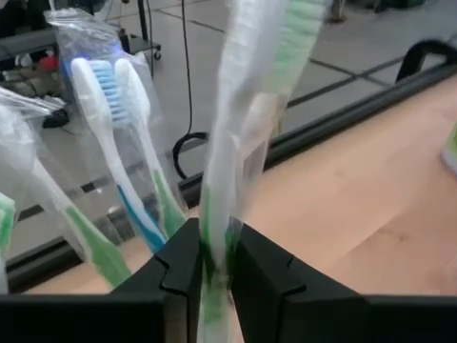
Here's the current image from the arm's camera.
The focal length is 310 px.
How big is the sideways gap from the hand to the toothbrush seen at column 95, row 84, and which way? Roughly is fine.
Left by 0.04 meters

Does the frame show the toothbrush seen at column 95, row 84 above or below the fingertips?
Above

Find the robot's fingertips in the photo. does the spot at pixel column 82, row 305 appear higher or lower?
Lower

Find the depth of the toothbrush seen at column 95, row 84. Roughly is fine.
About 0.12 meters

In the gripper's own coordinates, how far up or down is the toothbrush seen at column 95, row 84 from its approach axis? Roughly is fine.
Up by 0.05 meters

